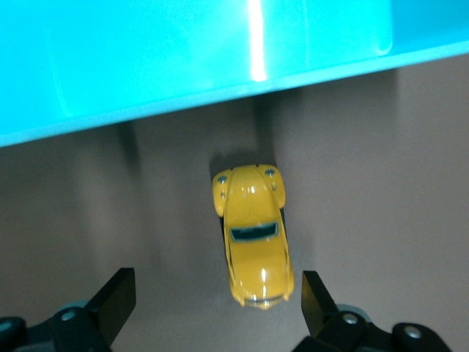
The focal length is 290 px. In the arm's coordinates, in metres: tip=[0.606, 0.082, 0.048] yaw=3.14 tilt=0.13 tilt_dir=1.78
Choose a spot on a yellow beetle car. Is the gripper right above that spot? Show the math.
Yellow beetle car: pixel (252, 235)
Going straight down, the gripper lands at: (221, 245)
Gap right in the image: about 0.021 m
Gap up in the image: about 0.023 m
Image right, in the arm's axes = (cos(yaw), sin(yaw)) = (cos(3.14), sin(3.14)) = (-1.000, 0.002)
Image up, in the arm's axes = (-sin(yaw), cos(yaw)) = (-0.002, -1.000)
Move = gap right * image right + gap up * image up = 0.021 * (-1.000, 0.002) + 0.023 * (-0.002, -1.000) = (-0.021, -0.023) m
New position = tip + move = (0.606, 0.082) + (-0.021, -0.023) = (0.585, 0.059) m
Length of the move = sqrt((-0.021)^2 + (-0.023)^2) = 0.031 m
Lined up (within 0.02 m)? 0.031 >= 0.02, so no
